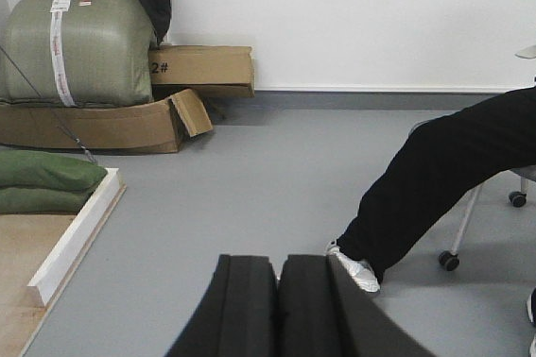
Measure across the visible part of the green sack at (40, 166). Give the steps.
Real span ≈ 13.2 cm
Endpoints: (40, 187), (41, 151)
Span in the image = √((41 - 40)² + (187 - 151)²) = 36 px
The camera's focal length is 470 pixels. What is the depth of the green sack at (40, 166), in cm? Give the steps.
Depth = focal length × real span / span in the image = 470 × 13.2 / 36 = 172.3 cm
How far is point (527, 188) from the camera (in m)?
1.736
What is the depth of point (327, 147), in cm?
216.5
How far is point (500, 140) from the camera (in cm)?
114.3
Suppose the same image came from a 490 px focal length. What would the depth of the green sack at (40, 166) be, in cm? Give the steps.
Depth = focal length × real span / span in the image = 490 × 13.2 / 36 = 179.7 cm
